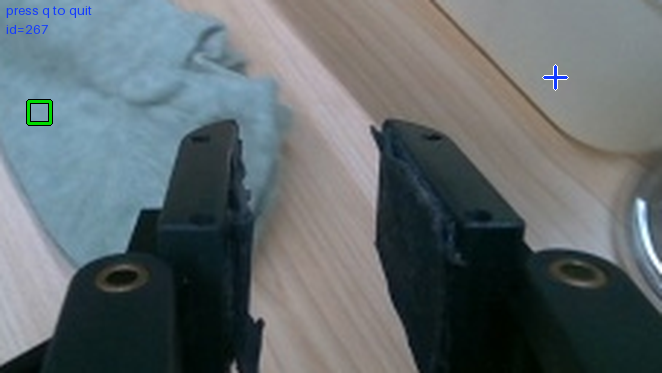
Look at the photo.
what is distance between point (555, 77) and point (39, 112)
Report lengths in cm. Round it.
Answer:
16
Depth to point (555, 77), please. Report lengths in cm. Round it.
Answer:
18
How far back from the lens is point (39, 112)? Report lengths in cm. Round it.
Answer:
20
